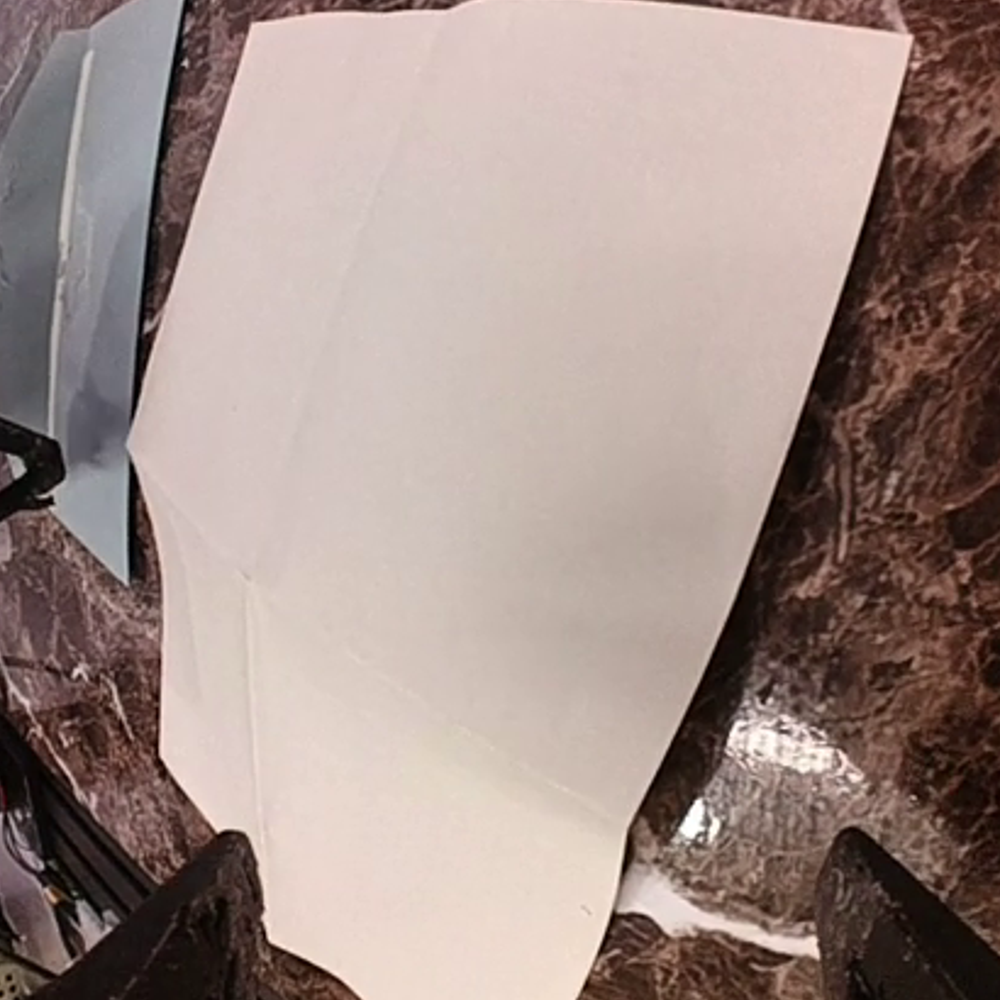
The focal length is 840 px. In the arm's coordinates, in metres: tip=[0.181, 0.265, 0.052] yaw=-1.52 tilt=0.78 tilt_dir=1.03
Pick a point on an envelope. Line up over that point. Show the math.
Envelope: pixel (518, 252)
Going straight down, the gripper lands at: (712, 765)
Gap right in the image: about -0.040 m
Gap up in the image: about 0.086 m
Image right, in the arm's axes = (cos(yaw), sin(yaw)) = (cos(-1.52), sin(-1.52)) = (0.051, -0.999)
Image up, in the arm's axes = (-sin(yaw), cos(yaw)) = (0.999, 0.051)
Move = gap right * image right + gap up * image up = -0.040 * (0.051, -0.999) + 0.086 * (0.999, 0.051) = (0.084, 0.044) m
Target = tip + move = (0.181, 0.265) + (0.084, 0.044) = (0.265, 0.309) m
Distance to move = sqrt(0.084^2 + 0.044^2) = 0.095 m
Lined up before moving (within 0.02 m)? 0.095 >= 0.02, so no
